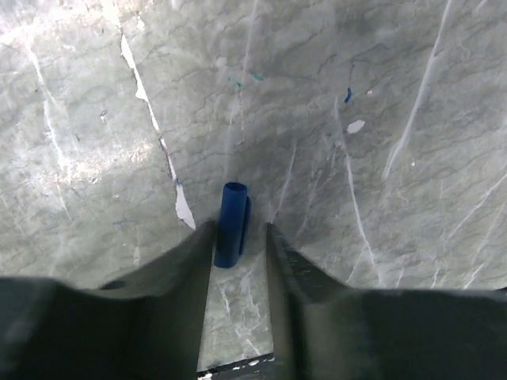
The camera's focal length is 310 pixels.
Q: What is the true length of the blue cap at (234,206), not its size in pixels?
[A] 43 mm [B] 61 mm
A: [A]
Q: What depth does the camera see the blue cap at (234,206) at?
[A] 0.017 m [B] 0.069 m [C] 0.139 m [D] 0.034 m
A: [C]
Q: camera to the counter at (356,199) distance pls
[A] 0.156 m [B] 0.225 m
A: [A]
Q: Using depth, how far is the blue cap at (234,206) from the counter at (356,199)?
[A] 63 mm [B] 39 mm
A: [A]
